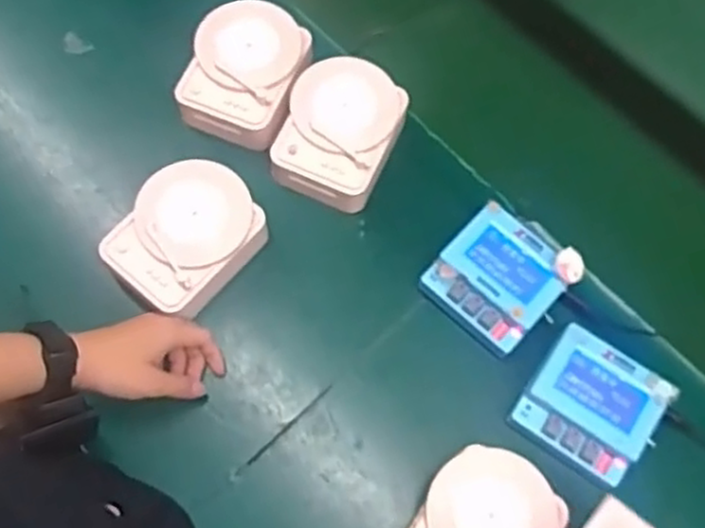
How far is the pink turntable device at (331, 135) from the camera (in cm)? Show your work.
Opposite edges: (369, 61), (308, 196)
True size ≈ 14.4 cm
Size in the image = √((369 - 308)² + (196 - 61)²) = 148 px
Focal length ≈ 750 px
Distance = focal length × true size / size in the image = 750 × 14.4 / 148 = 73.0 cm
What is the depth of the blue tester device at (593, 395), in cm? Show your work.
Opposite edges: (536, 372), (654, 446)
True size ≈ 11.7 cm
Size in the image = √((654 - 536)² + (446 - 372)²) = 139 px
Distance = focal length × true size / size in the image = 750 × 11.7 / 139 = 63.1 cm
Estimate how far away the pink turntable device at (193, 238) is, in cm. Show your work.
Opposite edges: (239, 177), (129, 289)
True size ≈ 14.4 cm
Size in the image = √((239 - 129)² + (289 - 177)²) = 157 px
Distance = focal length × true size / size in the image = 750 × 14.4 / 157 = 68.8 cm
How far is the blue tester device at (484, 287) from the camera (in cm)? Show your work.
Opposite edges: (451, 240), (542, 317)
True size ≈ 10.8 cm
Size in the image = √((542 - 451)² + (317 - 240)²) = 119 px
Distance = focal length × true size / size in the image = 750 × 10.8 / 119 = 68.1 cm
